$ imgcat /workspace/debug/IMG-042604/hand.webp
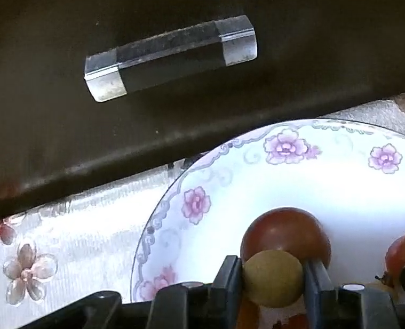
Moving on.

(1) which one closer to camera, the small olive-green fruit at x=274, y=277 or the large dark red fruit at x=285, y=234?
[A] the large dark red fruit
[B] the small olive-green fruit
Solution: [B]
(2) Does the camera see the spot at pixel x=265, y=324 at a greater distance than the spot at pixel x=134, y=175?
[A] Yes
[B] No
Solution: [B]
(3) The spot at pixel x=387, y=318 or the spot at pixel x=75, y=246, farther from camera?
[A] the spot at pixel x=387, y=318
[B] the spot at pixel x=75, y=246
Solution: [B]
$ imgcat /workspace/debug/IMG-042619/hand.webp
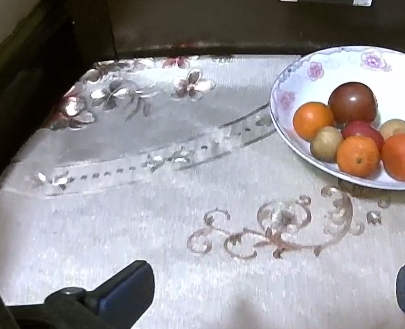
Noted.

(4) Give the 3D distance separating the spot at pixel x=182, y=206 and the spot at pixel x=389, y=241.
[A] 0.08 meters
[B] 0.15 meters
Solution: [B]
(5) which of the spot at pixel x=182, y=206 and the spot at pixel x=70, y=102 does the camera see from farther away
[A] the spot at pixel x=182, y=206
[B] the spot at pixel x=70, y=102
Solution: [B]
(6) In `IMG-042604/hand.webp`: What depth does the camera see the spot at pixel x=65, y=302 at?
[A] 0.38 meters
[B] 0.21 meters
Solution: [B]
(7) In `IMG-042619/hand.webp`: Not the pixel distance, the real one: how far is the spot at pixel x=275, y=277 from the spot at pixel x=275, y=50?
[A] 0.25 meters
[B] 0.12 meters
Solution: [A]
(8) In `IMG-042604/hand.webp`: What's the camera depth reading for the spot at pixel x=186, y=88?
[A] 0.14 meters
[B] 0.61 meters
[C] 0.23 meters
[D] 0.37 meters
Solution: [C]
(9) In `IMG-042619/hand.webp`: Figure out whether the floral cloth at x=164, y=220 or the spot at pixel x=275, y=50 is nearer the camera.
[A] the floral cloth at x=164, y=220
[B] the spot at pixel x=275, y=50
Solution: [A]
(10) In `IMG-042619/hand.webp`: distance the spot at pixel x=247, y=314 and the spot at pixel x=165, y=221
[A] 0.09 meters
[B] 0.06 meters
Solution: [A]
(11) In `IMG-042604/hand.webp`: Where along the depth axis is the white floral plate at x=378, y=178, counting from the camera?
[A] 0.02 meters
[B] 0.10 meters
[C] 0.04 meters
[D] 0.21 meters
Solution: [D]
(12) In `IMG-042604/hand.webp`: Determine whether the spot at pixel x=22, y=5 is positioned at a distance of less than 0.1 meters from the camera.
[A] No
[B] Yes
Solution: [A]
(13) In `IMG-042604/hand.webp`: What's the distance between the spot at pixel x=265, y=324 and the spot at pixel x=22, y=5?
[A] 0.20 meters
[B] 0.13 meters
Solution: [A]
